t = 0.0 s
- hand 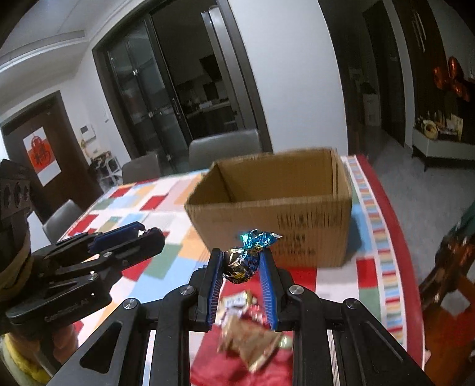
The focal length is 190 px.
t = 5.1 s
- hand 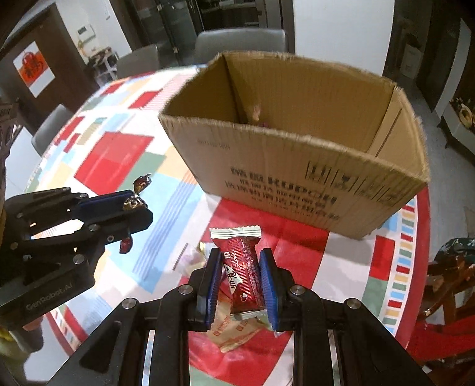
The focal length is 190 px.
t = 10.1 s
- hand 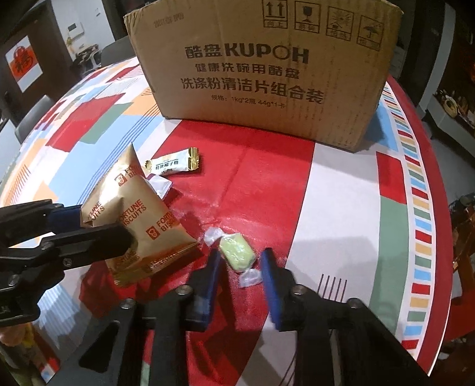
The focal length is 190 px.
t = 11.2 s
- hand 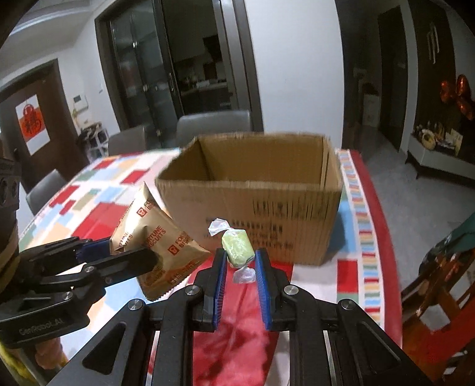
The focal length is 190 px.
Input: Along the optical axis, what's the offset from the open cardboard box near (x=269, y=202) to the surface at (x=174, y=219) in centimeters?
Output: 7.9 cm
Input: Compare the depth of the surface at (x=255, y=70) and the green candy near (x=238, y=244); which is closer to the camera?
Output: the green candy near (x=238, y=244)
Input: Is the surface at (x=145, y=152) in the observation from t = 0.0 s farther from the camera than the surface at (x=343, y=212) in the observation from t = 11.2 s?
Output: yes
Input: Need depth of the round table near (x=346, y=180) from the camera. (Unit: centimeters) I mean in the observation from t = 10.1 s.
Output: 15.0 cm
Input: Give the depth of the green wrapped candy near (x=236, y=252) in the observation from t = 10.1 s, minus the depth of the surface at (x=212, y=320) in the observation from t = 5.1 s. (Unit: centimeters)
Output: 4.7 cm
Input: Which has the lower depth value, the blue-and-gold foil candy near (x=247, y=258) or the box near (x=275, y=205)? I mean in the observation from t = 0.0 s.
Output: the blue-and-gold foil candy
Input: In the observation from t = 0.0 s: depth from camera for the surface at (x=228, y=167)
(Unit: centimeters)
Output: 38.2 cm
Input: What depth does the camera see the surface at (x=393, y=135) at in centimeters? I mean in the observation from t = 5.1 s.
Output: 15.5 cm
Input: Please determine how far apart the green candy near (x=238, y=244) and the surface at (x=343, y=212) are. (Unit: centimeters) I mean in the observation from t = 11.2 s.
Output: 30.3 cm
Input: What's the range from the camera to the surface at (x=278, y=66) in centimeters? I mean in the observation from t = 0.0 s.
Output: 106.6 cm
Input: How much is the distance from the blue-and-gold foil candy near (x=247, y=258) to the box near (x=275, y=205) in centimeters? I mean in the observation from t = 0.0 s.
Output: 12.0 cm
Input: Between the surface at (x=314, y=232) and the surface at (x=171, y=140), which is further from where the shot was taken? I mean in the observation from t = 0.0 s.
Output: the surface at (x=171, y=140)
